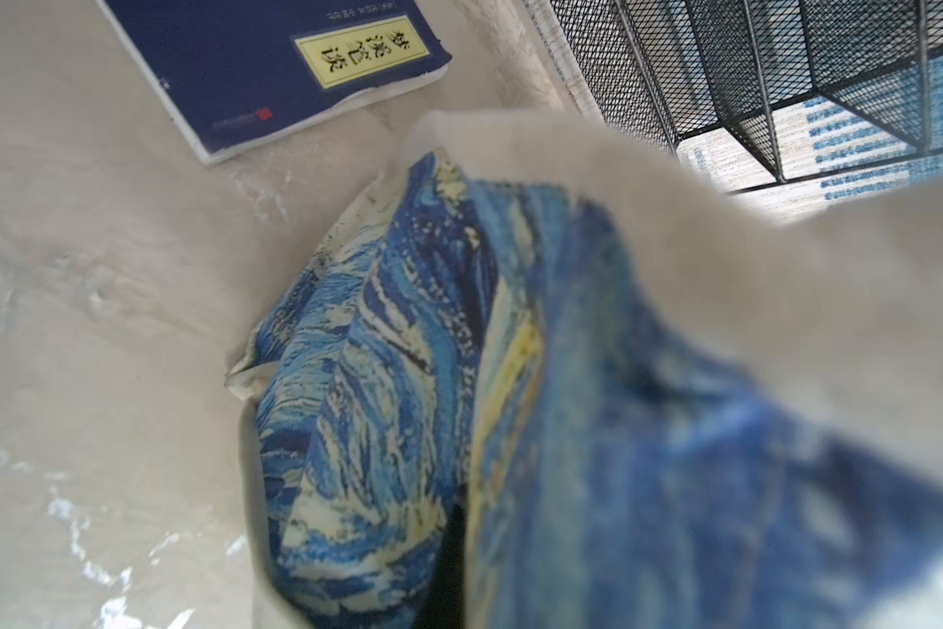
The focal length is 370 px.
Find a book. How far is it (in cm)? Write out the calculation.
Pixel: (263, 49)
Edges: (138, 64), (446, 64)
Span in the image = 446 - 138 = 308 px
Real span ≈ 19.2 cm
Depth = focal length × real span / span in the image = 370 × 19.2 / 308 = 23.1 cm
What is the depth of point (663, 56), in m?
0.380
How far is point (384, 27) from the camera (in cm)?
27.2
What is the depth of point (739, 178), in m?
0.431
